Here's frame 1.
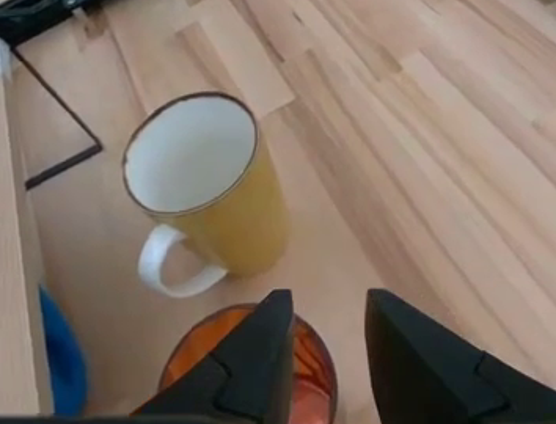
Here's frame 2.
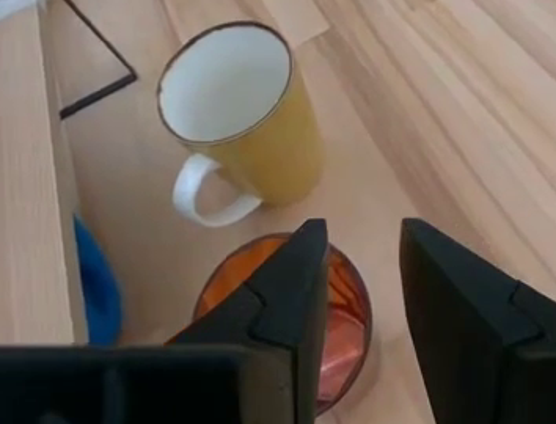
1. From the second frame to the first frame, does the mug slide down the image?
Yes
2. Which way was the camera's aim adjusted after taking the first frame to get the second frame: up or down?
Down
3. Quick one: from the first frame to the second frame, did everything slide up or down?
Up
